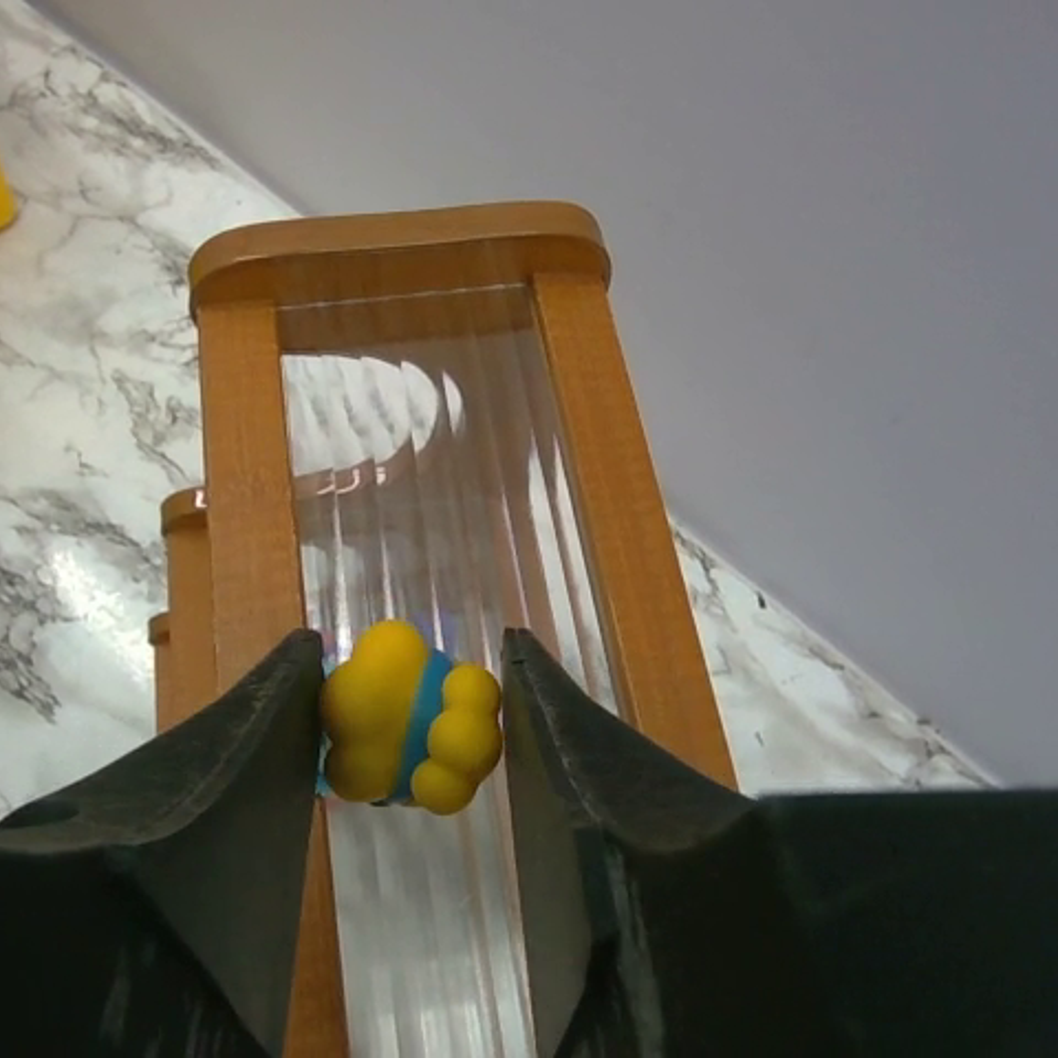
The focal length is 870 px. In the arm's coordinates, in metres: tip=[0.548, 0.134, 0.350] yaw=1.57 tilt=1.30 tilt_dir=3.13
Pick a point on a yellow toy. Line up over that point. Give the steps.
Yellow toy: at (408, 715)
Where the gripper would land: (411, 647)
Gap right in the picture ≈ -0.001 m
Gap up in the picture ≈ -0.014 m
Picture right, in the arm's axes = (cos(yaw), sin(yaw)) = (cos(1.57), sin(1.57)) = (0.001, 1.000)
Picture up, in the arm's axes = (-sin(yaw), cos(yaw)) = (-1.000, 0.001)
Move = gap right × picture right + gap up × picture up = -0.001 × (0.001, 1.000) + (-0.014) × (-1.000, 0.001) = (0.014, -0.001) m
New position = tip + move = (0.548, 0.134) + (0.014, -0.001) = (0.562, 0.133) m
Distance to move = √(0.014² + (-0.001)²) = 0.014 m
Lined up to begin with (within 0.02 m)? 0.014 < 0.02, so yes
